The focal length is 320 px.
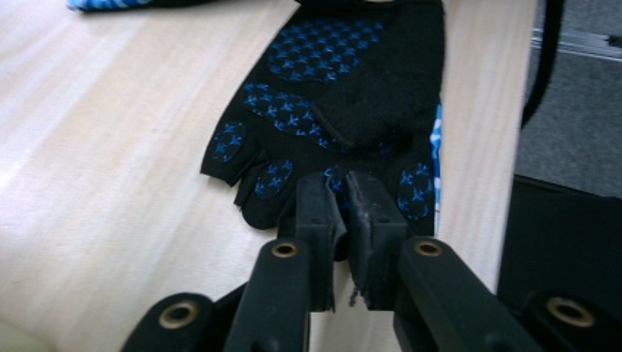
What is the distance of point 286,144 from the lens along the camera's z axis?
12.6 cm

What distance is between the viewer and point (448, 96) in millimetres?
137

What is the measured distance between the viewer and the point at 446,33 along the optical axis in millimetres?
153

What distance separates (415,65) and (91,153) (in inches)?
5.75

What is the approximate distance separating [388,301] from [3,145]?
17.6 cm

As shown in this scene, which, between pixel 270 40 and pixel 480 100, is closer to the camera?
pixel 480 100

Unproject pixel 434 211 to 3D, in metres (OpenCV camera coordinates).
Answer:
(0.040, 0.011, 0.102)

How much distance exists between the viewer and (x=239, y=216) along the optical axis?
0.396 feet

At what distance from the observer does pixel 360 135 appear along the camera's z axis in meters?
0.102

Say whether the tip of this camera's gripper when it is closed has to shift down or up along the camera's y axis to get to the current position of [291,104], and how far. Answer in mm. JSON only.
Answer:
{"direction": "up", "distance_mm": 37}

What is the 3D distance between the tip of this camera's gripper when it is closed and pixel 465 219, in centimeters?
4.7

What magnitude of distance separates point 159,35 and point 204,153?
83 millimetres

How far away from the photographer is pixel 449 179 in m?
0.121

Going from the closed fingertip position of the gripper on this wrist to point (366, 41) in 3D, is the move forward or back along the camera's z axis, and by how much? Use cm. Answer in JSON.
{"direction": "forward", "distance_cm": 3.2}

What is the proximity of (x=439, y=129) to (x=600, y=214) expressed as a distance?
186mm

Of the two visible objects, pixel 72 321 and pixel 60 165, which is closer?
pixel 72 321

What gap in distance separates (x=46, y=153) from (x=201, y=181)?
2.94 inches

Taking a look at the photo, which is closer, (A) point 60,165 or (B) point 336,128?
(B) point 336,128

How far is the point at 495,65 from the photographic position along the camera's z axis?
0.468ft

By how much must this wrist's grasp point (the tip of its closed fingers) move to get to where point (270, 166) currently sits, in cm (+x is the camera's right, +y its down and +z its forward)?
(-2.5, -1.1, 1.0)

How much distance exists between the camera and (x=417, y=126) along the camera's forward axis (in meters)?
0.109

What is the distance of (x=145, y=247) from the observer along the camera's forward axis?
118 millimetres

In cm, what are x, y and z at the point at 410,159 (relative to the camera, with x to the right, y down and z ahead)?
(3.1, -0.5, 10.1)

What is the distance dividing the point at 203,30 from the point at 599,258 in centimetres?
27.9

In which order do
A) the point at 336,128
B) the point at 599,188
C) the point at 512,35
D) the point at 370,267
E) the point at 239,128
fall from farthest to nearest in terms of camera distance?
the point at 599,188 > the point at 512,35 > the point at 239,128 > the point at 336,128 > the point at 370,267

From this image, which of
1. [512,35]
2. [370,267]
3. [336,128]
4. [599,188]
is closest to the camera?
[370,267]

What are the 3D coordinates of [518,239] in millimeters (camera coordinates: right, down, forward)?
(144, 44, 219)
